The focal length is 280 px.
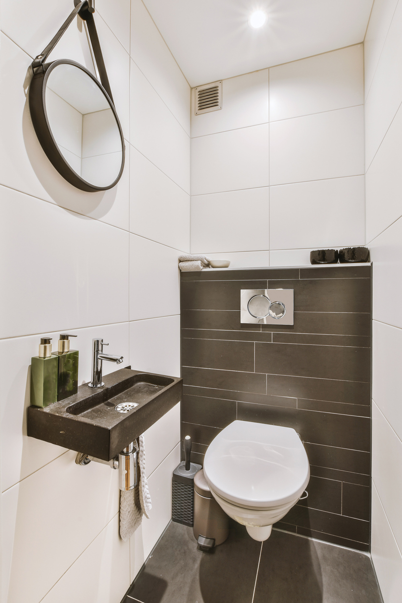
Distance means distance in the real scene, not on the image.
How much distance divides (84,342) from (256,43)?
67.3 inches

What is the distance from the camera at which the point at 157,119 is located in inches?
53.5

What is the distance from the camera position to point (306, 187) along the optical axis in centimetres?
152

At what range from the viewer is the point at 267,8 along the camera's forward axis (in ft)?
4.16

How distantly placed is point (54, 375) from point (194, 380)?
3.28 feet

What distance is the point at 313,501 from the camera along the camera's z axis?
139cm

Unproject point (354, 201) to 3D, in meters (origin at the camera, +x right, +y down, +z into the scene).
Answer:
(0.80, -0.52, 1.44)

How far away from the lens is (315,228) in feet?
4.92

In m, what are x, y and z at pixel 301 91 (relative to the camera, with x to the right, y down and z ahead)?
(0.56, -1.16, 1.53)

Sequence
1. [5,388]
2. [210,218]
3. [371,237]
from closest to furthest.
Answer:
[5,388] → [371,237] → [210,218]

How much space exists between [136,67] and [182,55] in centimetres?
51

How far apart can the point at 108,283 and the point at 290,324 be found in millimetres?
925

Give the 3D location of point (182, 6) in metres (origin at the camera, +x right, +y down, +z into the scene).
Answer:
(-0.08, -1.34, 1.26)

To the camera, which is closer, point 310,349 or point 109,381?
point 109,381

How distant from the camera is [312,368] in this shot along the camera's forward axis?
1402 millimetres

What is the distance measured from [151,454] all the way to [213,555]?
1.84 ft

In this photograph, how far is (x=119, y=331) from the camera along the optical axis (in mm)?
1048

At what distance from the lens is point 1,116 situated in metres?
0.62

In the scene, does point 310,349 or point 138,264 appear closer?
point 138,264

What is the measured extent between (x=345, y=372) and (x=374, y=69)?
1393 mm

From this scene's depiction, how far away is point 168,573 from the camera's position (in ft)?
3.92

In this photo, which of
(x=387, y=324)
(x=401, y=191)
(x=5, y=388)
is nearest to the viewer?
(x=5, y=388)

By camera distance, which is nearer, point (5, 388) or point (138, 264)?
point (5, 388)
